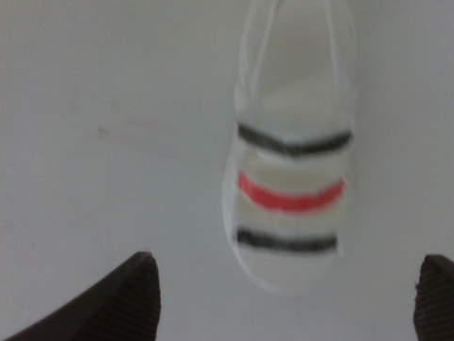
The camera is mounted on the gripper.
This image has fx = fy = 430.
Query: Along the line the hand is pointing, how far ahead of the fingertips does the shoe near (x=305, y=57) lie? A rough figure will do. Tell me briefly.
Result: Along the gripper's pointing direction, the shoe near (x=305, y=57) lies ahead of the fingertips by 9cm.
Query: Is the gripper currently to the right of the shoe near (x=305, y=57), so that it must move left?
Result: No
